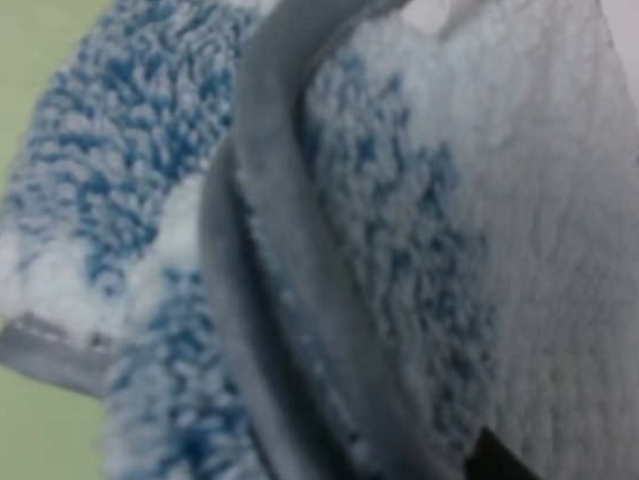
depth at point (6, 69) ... 8 inches.
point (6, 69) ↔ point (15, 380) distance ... 4 inches.
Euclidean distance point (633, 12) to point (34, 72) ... 8 inches.
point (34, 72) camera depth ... 9 inches.
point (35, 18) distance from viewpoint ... 8 inches.
